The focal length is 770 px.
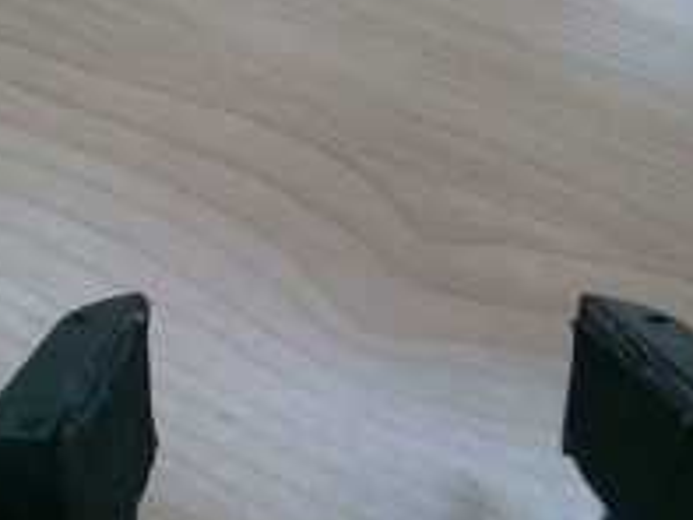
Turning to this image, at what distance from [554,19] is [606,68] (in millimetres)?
19

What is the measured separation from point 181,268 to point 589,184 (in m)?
0.09

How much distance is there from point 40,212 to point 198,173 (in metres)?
0.04

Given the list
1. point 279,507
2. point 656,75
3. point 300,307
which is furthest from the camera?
point 656,75

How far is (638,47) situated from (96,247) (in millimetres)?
136

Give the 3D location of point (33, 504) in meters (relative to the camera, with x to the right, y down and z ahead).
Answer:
(-0.028, 0.022, 0.066)

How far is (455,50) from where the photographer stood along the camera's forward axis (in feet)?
0.63

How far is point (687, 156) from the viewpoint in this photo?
176 mm

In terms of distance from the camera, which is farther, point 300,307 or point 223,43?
point 223,43

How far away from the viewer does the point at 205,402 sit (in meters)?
0.14

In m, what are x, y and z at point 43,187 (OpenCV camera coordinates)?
(-0.069, -0.016, 0.169)

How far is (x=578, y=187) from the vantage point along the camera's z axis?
0.17 metres

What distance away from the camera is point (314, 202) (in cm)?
16.9

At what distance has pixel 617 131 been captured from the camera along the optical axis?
17.9cm

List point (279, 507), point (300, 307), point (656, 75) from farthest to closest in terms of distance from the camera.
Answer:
point (656, 75)
point (300, 307)
point (279, 507)

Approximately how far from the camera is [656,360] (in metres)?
0.09

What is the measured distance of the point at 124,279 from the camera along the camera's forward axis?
6.24 inches

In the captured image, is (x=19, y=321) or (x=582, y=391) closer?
(x=582, y=391)

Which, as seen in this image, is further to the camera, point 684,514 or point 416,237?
point 416,237

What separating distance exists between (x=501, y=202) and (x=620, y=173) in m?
0.03

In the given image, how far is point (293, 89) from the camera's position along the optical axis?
0.18 m

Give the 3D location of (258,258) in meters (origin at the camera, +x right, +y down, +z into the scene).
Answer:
(-0.019, 0.000, 0.161)

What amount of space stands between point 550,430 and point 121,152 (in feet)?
0.36
